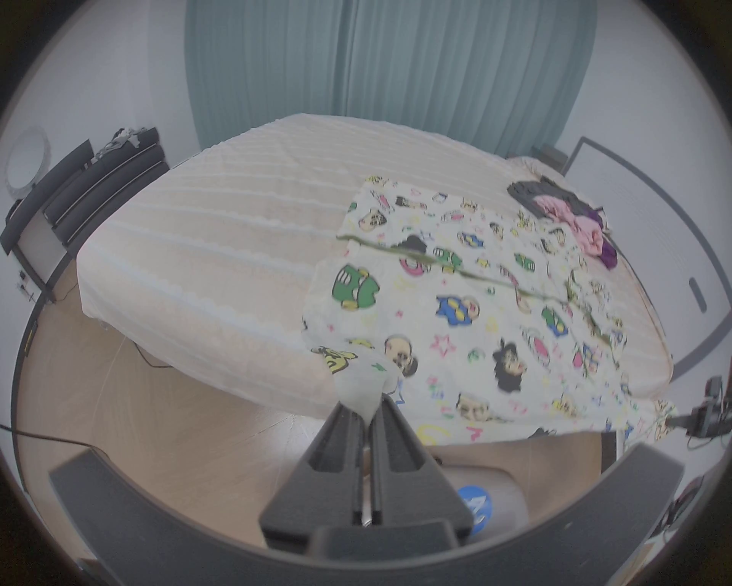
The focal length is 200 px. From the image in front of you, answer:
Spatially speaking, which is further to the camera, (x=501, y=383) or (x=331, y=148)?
(x=331, y=148)

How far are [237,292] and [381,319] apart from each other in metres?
0.157

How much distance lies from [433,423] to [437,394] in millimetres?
24

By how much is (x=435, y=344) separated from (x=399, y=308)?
1.93 inches

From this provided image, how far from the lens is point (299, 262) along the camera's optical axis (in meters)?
0.227

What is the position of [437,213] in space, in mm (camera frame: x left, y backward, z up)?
(-134, -336, 147)

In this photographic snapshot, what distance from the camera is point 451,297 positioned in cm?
21.9

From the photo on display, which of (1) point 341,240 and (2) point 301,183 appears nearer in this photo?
(1) point 341,240

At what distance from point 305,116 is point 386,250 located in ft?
4.356

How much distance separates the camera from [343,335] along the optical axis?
170 millimetres

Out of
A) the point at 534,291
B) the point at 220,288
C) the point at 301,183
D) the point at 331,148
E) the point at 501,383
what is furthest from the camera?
the point at 331,148

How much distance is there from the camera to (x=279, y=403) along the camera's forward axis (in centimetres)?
20.1

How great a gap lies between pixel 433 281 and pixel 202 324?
0.266m

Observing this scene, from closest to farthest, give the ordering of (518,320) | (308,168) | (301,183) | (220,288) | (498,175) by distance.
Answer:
1. (220,288)
2. (518,320)
3. (301,183)
4. (308,168)
5. (498,175)

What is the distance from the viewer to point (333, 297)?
0.652 feet

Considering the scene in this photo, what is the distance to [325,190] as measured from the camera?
345 mm

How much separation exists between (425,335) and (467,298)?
0.086 metres

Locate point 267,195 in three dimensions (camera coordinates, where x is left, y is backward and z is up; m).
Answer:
(0.179, -0.317, 0.178)

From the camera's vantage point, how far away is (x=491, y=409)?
14.3cm

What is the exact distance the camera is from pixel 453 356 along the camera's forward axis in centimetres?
16.9

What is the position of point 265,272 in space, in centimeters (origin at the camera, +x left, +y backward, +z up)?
(11.3, -21.1, 2.3)

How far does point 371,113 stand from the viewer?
1.173 meters

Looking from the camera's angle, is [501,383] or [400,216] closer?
[501,383]
